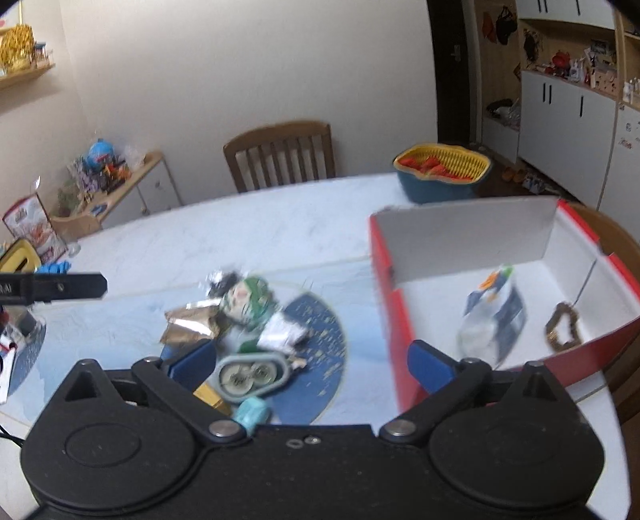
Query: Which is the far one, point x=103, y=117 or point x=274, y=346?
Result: point x=103, y=117
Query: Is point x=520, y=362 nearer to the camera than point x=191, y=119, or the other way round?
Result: point x=520, y=362
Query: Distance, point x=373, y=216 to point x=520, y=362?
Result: 23.6 centimetres
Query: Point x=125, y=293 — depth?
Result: 47.7 centimetres
